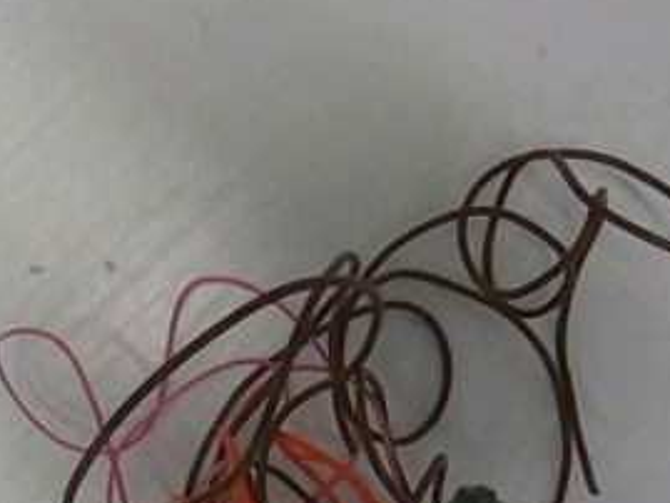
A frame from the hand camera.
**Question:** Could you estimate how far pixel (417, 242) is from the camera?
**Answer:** ~23.9 cm

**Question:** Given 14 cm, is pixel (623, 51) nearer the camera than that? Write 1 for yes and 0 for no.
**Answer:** 0

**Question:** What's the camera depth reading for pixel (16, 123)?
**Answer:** ~23.6 cm

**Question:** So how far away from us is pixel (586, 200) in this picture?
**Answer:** ~24.1 cm

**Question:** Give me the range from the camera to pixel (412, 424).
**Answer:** ~23.6 cm

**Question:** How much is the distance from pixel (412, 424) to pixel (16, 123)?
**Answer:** ~10.9 cm

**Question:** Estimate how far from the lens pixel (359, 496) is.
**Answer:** ~23.2 cm

